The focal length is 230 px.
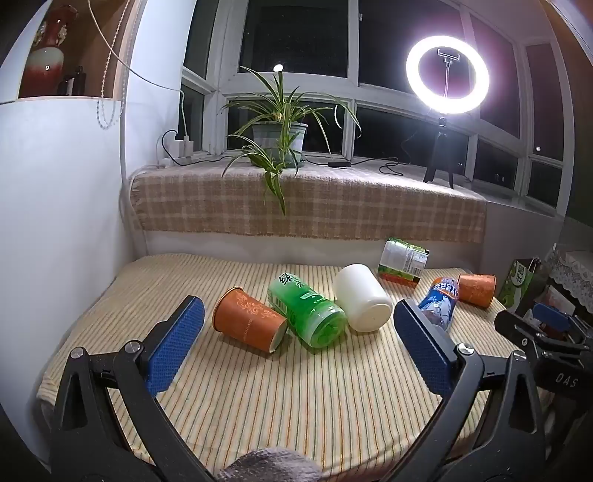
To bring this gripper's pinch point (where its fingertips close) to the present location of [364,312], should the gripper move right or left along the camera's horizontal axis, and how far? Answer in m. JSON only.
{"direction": "right", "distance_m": 0.095}

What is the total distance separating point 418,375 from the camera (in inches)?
9.30

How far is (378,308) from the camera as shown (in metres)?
0.30

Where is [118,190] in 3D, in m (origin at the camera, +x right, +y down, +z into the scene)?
(-0.423, -0.107, 0.414)

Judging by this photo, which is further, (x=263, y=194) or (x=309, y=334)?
(x=263, y=194)

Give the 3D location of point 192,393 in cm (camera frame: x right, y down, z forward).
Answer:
(-12.3, 18.7, 20.3)

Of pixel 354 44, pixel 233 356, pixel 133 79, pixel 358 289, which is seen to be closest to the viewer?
pixel 233 356

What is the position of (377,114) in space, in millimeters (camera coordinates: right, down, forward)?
(444, -662, 1080)

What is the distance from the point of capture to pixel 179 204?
0.46 metres

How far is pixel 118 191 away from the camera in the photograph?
1.366 ft

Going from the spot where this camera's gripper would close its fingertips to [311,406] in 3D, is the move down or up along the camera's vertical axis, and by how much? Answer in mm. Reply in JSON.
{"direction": "down", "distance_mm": 159}

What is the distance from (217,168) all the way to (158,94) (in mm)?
329

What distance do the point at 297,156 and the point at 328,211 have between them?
0.18 metres

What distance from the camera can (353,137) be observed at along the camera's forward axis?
1116 millimetres

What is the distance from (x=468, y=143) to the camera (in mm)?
1123

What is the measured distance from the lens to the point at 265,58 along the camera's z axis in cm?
94.1

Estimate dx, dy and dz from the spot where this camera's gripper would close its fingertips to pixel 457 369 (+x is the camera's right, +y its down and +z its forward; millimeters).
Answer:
(56, 11, -77)

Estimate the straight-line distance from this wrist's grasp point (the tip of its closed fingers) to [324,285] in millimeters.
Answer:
321

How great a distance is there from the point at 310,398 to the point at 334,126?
120.1 centimetres

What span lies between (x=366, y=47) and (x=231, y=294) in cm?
136.2

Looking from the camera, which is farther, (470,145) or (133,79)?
(470,145)

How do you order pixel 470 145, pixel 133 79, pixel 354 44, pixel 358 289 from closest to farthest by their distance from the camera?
pixel 358 289 < pixel 133 79 < pixel 354 44 < pixel 470 145

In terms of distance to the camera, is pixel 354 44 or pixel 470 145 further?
pixel 470 145

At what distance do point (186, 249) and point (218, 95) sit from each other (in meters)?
0.89

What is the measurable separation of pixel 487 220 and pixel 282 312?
626mm

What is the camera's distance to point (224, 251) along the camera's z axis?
0.51m

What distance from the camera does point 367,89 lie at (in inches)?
39.28
